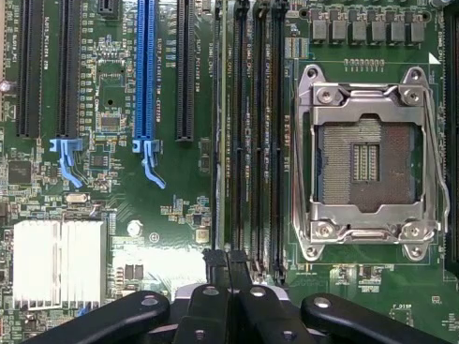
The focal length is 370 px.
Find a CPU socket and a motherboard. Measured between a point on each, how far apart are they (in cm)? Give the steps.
CPU socket: pixel (368, 177), depth ≈ 19.3 cm
Motherboard: pixel (166, 79), depth ≈ 19.6 cm
Gap in the image plane ≈ 11.8 cm
Depth gap = 19.6 − 19.3 = 0.3 cm
Straight-line distance = √(gap in the image plane² + depth gap²) = √(11.8² + 0.3²) = 11.8 cm
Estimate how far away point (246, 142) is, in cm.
19.4
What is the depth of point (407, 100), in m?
0.190
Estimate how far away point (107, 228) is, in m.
0.193
